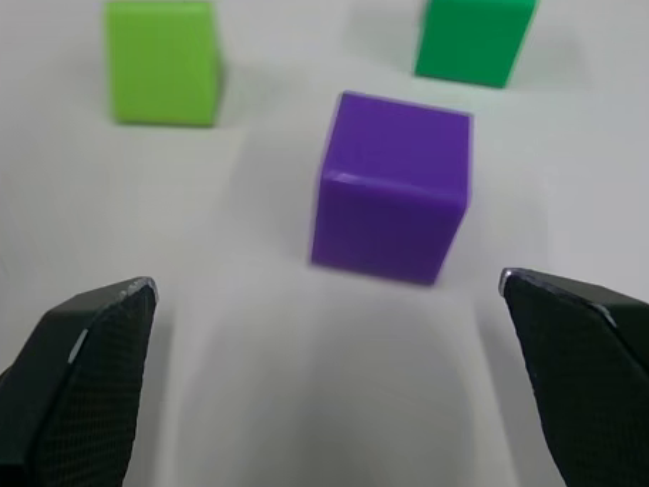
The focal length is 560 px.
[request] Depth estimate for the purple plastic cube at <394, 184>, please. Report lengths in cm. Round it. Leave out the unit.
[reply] 11
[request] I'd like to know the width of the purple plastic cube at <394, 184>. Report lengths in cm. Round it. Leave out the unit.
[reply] 3
